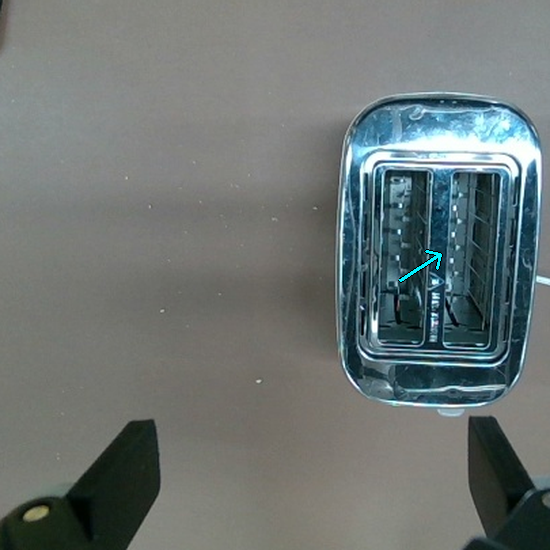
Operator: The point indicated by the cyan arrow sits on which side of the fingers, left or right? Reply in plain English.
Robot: With the gripper as reference, the point indicated by the cyan arrow sits to the right.
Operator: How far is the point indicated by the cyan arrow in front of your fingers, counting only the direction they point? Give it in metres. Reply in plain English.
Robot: In the pointing direction, the distance still to close between the jaws and the point indicated by the cyan arrow is 0.249m.
